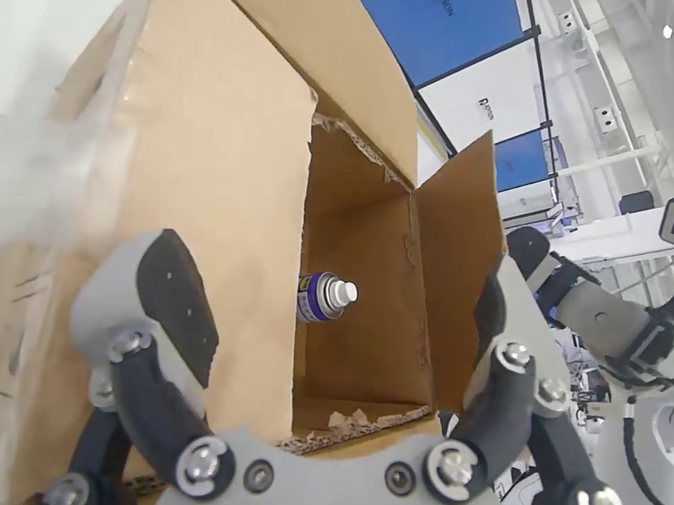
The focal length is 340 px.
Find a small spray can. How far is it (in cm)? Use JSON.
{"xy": [322, 296], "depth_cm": 28.7}
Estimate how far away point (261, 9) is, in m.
0.202
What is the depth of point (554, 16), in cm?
491.7
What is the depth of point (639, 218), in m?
4.759
